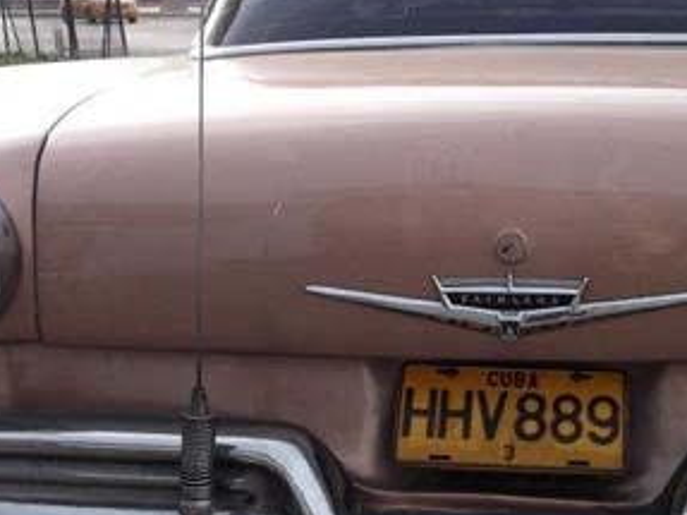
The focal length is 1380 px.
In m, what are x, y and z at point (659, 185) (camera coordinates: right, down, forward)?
(0.47, -0.11, 2.03)

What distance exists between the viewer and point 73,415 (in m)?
2.31

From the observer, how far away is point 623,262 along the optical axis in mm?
2036

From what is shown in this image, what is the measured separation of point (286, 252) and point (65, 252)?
0.36 meters

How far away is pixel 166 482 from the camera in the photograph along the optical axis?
2.21 metres

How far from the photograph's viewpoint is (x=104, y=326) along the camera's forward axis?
2.25 meters

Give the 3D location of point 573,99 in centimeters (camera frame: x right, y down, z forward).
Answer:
(37, -25, 221)

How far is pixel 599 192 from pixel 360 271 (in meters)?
0.38

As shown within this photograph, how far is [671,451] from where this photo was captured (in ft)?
7.05

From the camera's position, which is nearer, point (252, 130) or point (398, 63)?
point (252, 130)

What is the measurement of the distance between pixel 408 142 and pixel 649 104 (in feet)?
1.31

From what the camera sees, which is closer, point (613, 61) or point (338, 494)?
point (338, 494)

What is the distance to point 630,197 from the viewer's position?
2.03 meters

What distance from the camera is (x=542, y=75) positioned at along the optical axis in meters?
2.42

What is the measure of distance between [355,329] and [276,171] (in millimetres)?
272

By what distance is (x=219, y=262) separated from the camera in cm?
216

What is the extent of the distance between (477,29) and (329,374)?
1102 millimetres

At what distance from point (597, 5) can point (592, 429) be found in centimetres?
129

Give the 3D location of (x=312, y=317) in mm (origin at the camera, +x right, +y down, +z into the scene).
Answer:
(-47, 93, 2155)

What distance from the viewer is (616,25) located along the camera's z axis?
302 cm
